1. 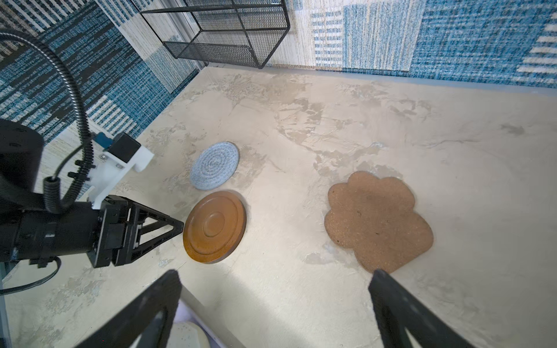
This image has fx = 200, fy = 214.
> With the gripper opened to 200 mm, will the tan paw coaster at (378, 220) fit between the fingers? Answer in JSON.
{"result": true}
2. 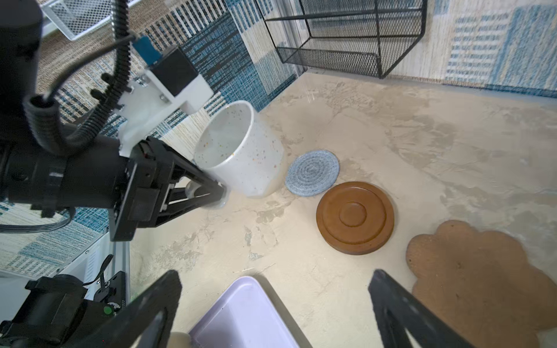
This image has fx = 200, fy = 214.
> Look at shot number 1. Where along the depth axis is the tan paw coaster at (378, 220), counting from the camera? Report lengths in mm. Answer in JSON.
{"result_mm": 248}
